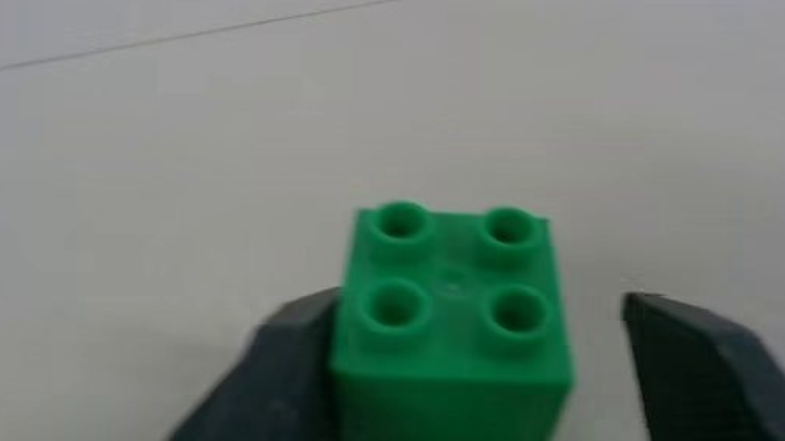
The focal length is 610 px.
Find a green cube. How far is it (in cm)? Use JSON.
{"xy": [451, 346], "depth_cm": 7.8}
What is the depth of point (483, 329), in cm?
7.8
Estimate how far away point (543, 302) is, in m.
0.081
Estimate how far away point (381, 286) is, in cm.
8.4
